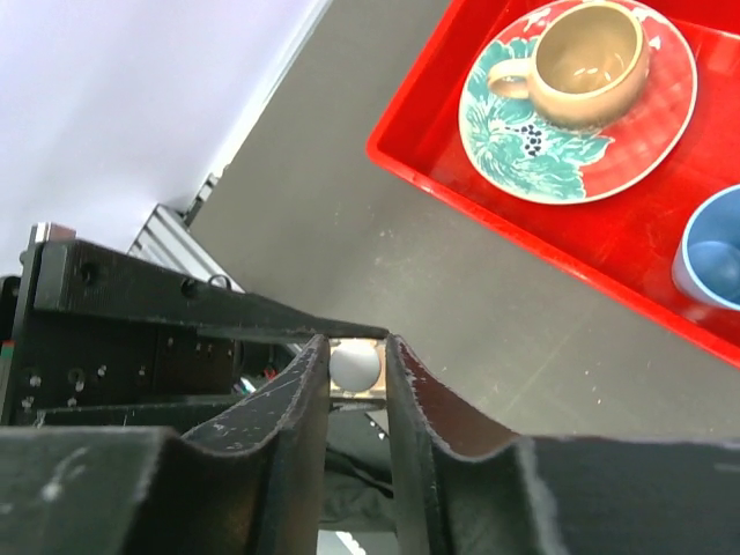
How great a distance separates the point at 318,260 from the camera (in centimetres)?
58.7

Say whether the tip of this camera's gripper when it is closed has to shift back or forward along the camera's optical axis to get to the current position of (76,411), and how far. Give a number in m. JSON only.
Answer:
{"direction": "back", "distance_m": 0.020}

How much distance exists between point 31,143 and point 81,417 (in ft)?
1.848

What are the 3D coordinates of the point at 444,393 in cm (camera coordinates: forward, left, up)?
(9.5, -1.6, -2.4)

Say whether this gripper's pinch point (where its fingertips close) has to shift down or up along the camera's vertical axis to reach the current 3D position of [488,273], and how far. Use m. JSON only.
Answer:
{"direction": "up", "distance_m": 0.029}

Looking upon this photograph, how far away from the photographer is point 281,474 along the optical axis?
0.213 feet

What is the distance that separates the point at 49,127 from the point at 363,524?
23.23 inches

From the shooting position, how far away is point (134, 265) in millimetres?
146

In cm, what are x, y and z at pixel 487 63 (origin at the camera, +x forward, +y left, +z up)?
(49.1, -12.8, 23.8)

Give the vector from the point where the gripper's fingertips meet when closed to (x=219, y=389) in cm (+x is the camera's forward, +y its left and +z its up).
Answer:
(5.6, 6.5, -2.9)

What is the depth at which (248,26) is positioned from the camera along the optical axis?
0.640 m

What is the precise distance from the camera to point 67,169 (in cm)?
58.9

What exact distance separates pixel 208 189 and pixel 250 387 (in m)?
0.328

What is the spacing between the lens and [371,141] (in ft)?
1.590

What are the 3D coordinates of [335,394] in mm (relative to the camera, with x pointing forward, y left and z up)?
(162, 12, -40)

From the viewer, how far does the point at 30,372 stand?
13.0cm

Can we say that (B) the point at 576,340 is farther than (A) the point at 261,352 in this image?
No

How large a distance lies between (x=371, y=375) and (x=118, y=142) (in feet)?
2.008

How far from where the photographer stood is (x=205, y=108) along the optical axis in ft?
2.212

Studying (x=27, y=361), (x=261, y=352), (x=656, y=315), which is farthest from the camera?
(x=261, y=352)

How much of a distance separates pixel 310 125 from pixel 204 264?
25.1 centimetres

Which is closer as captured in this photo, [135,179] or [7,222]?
[7,222]

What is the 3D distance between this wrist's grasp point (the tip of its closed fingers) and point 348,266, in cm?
42.0

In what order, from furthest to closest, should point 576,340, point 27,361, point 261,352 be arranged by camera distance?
point 261,352 → point 576,340 → point 27,361

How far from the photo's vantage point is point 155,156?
0.666 metres

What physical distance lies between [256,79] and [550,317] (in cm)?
55.7

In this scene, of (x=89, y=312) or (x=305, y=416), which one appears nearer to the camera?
(x=305, y=416)
